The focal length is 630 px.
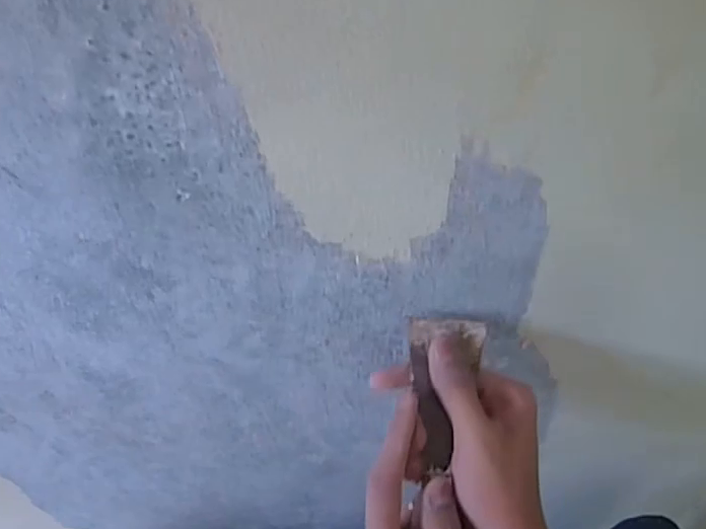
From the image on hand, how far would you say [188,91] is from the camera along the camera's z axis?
0.26 metres

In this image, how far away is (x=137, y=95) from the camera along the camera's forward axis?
0.26m

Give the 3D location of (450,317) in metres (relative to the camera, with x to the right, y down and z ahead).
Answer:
(0.060, 0.033, 0.384)

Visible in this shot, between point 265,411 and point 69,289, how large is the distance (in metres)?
0.18

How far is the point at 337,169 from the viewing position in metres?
0.30

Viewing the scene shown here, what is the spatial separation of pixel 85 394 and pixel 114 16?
0.947ft

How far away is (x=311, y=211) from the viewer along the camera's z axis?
12.62 inches

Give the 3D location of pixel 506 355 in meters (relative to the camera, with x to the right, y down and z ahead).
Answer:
(0.108, 0.064, 0.429)

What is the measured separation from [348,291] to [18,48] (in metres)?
0.22

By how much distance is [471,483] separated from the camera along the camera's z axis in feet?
1.10

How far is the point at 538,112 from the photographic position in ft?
0.95

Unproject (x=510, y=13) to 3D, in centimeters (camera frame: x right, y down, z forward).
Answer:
(7.1, -10.8, 25.2)

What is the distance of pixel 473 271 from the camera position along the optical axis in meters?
0.37

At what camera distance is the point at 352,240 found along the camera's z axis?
1.107ft

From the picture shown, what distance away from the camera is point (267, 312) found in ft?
1.22
